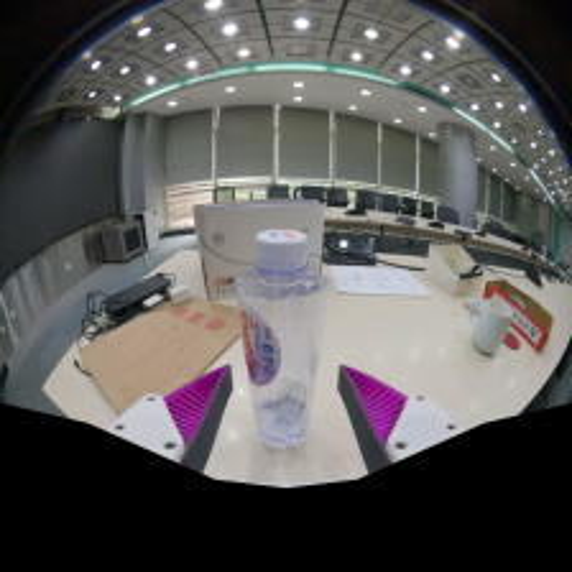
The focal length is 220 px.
Question: Give the 3D distance separating point (236, 113) and the table at (384, 346). Answer in m.
Answer: It comes to 5.64 metres.

Question: Say whether point (259, 185) sits closer to the lens than the table at (384, 346) does. (Y/N)
Answer: N

Question: At what distance from the camera does point (471, 213) appear? Answer in m.
Answer: The depth is 3.20 metres.

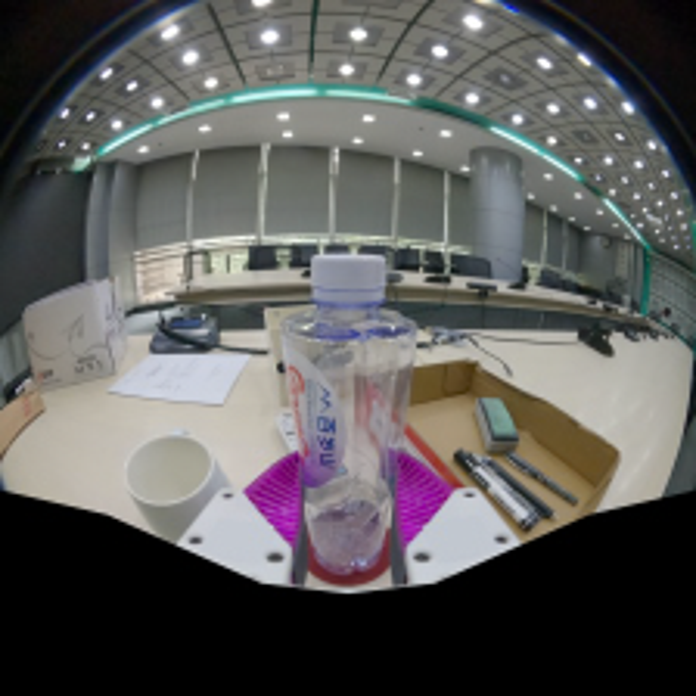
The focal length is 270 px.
Question: Give the 3D distance separating the cup at (172, 480) and point (299, 147). Answer in m.
Answer: It comes to 5.80 metres.

Question: Say whether point (476, 324) sits closer to the lens than point (237, 315) does. (Y/N)
Answer: N

Question: At what distance from the camera does point (306, 175) appear? Answer in m.
Answer: The depth is 4.52 metres.

